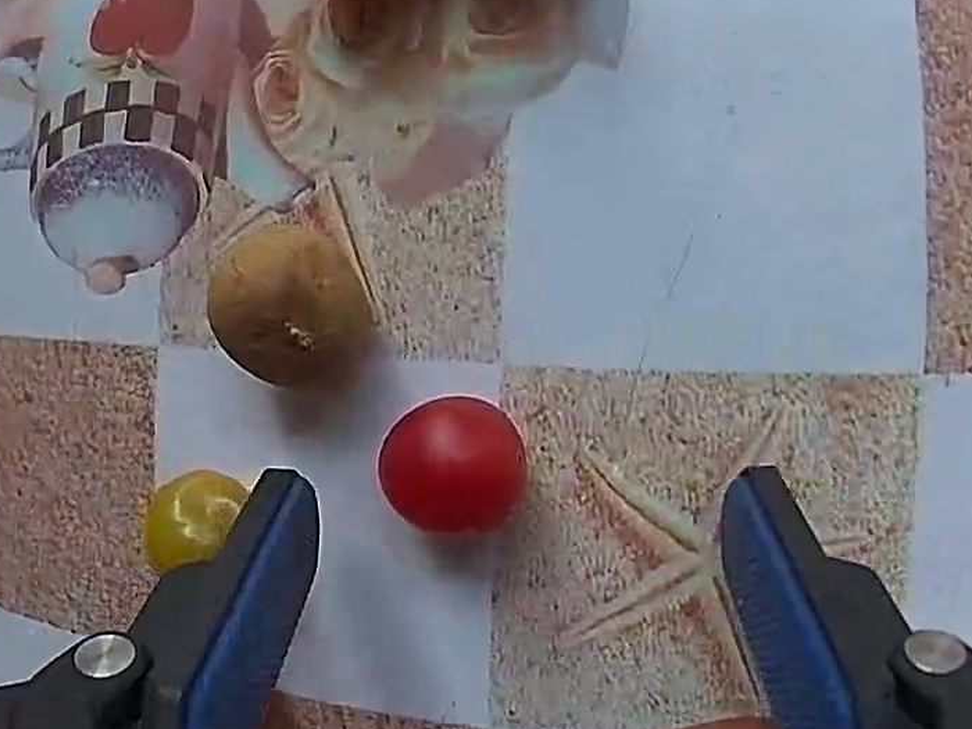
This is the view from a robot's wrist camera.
- Suppose I rotate this shot 90° clockwise to make it portrait. Will the red tomato at pixel (449, 467) sit higher or lower in the frame than the yellow tomato at pixel (193, 511)?
= lower
- To drag the yellow tomato at pixel (193, 511) away from the red tomato at pixel (449, 467), should I pull it leftward in the picture?
= yes
